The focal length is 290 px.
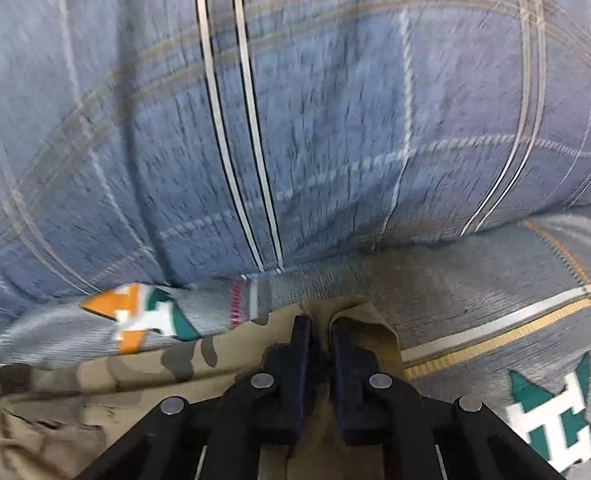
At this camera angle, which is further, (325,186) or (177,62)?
(325,186)

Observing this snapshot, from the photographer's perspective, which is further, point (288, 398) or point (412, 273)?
point (412, 273)

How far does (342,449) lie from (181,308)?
13.3 cm

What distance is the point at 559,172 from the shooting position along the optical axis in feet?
0.53

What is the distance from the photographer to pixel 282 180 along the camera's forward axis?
0.15 m

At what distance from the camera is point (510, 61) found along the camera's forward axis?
0.351ft

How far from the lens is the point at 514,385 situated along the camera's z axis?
0.12 metres

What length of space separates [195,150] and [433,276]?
0.529 feet

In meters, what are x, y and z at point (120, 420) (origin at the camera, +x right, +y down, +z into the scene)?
(-0.111, 0.111, 0.133)

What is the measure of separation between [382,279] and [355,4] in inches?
6.23

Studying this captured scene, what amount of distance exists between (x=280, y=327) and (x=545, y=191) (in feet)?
0.76

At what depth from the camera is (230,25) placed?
9.8 centimetres

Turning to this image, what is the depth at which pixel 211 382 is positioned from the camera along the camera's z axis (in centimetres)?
14.4

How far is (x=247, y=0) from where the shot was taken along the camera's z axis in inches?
3.62

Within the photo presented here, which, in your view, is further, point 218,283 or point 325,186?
point 218,283

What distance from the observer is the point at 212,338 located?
16.4cm

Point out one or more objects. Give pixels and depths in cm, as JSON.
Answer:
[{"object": "sheet", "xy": [526, 316], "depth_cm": 13.9}]

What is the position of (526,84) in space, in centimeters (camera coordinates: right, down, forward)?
(13.5, -9.4, 11.5)
